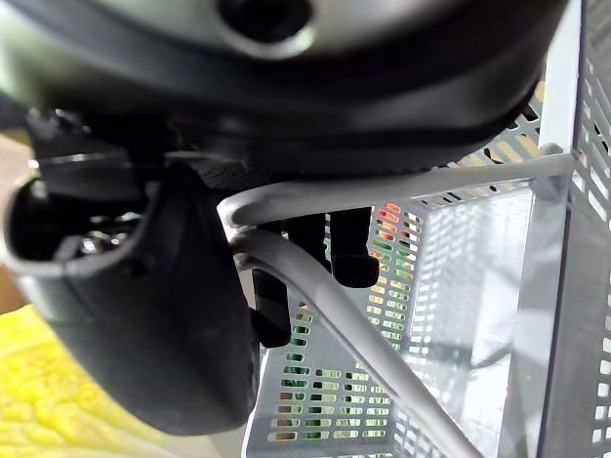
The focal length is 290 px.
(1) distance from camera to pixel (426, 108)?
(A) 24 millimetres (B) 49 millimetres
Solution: (B) 49 millimetres
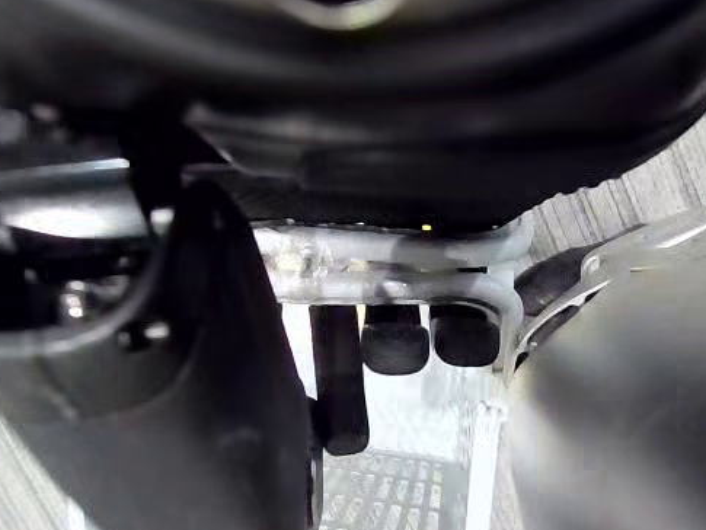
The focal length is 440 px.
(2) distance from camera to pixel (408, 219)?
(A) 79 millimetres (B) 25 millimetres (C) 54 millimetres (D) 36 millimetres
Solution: (A) 79 millimetres
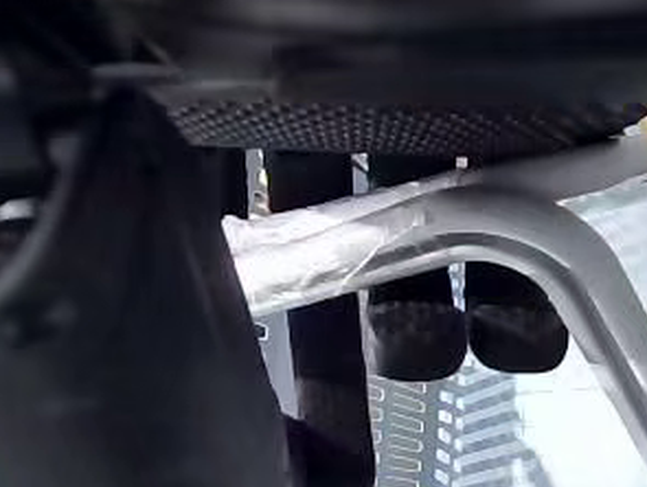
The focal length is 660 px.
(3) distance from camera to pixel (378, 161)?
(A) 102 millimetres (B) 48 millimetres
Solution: (A) 102 millimetres
